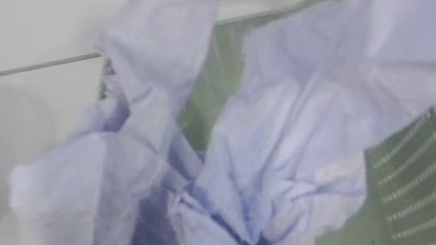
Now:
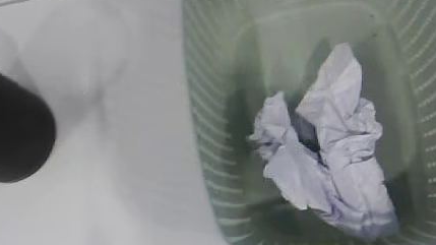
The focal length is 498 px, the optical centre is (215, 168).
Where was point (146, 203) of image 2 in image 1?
out of view
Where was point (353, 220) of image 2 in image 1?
out of view
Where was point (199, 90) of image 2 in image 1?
hidden
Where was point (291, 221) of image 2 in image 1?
out of view
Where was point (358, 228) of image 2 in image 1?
out of view
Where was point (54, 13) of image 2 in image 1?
out of view
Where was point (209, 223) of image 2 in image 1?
out of view
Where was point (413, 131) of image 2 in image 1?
out of view
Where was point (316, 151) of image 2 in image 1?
out of view
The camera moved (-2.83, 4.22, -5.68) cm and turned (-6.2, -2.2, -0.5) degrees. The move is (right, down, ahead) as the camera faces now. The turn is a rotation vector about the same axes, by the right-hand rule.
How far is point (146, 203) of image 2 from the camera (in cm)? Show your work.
Match in image 1: out of view, so can't triangulate
Depth ≈ 37.5 cm
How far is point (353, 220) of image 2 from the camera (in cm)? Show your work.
Match in image 1: out of view, so can't triangulate
Depth ≈ 30.3 cm
